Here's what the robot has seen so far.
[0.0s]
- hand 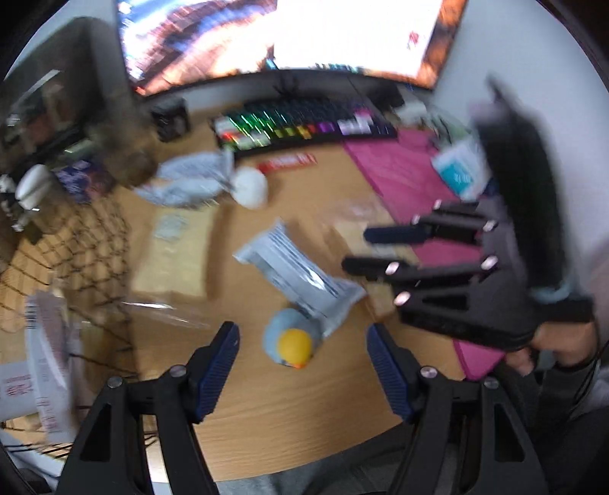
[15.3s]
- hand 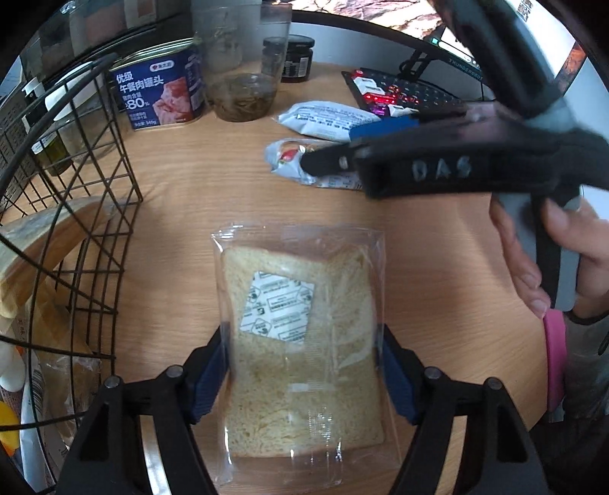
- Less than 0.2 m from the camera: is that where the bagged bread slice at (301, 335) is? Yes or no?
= Yes
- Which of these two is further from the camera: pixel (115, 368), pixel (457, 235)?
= pixel (457, 235)
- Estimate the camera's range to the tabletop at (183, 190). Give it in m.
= 0.157
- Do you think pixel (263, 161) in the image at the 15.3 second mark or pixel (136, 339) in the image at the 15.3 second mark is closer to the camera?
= pixel (136, 339) in the image at the 15.3 second mark
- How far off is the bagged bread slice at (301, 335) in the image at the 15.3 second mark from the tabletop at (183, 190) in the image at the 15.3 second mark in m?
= 0.137
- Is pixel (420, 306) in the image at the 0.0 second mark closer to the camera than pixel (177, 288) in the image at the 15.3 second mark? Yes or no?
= Yes
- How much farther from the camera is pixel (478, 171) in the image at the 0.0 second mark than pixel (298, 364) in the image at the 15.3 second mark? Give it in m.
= 0.196
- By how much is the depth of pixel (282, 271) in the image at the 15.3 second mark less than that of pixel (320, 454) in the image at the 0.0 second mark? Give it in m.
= 0.041
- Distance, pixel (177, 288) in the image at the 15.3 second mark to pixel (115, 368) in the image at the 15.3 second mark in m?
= 0.072
